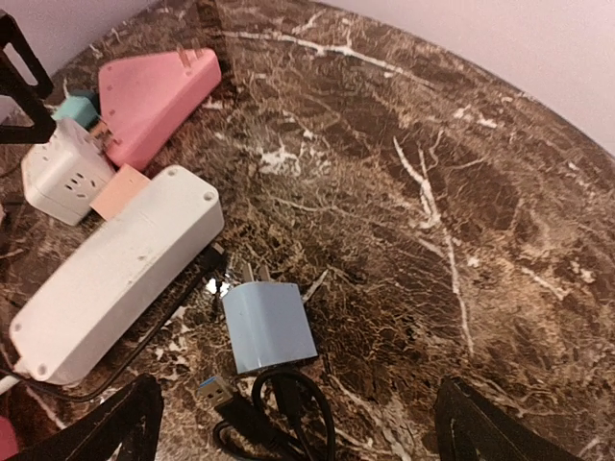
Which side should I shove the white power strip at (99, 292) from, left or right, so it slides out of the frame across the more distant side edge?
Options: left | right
left
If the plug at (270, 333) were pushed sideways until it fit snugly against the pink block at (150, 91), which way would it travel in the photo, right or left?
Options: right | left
left
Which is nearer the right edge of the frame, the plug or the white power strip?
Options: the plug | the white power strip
the plug
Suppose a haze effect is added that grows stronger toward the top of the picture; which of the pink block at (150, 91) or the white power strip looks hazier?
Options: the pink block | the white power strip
the pink block
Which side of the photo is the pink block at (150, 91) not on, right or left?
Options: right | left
right
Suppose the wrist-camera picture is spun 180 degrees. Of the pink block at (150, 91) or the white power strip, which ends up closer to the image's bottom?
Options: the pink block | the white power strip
the pink block
